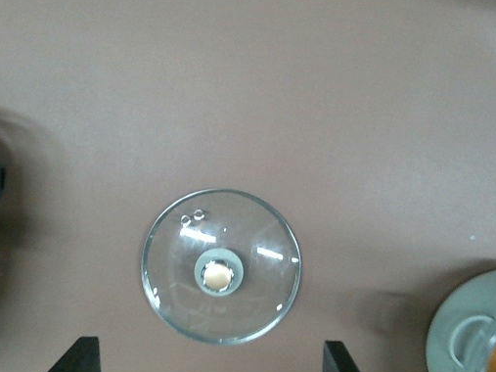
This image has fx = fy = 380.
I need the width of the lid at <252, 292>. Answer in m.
Approximately 0.242m.
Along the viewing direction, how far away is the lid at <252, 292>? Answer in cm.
Approximately 58.0cm.
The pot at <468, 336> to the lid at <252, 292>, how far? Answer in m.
Approximately 0.289m.
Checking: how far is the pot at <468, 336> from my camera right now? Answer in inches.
Approximately 18.6in.
